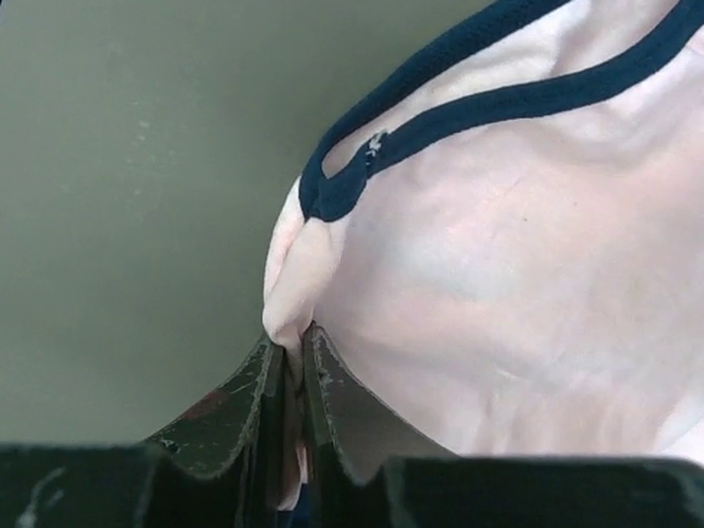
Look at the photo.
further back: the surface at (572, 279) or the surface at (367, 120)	the surface at (572, 279)
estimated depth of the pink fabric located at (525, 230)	0.14 m
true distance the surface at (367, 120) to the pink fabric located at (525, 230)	0.05 m
